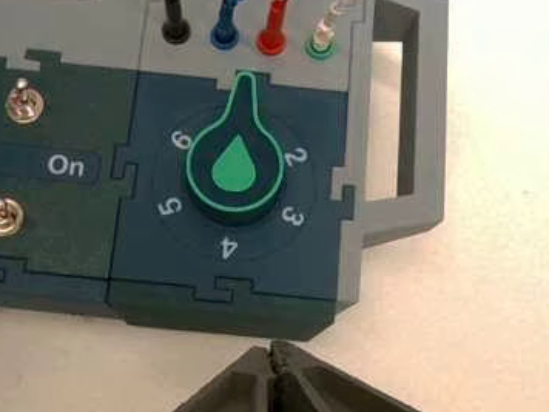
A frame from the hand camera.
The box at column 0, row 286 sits 276 mm from the camera.
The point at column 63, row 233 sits 283 mm from the camera.
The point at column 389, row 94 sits 408 mm from the camera.
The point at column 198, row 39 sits 315 mm from the camera.
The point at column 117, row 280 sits 280 mm from the camera.
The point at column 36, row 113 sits 297 mm from the camera.
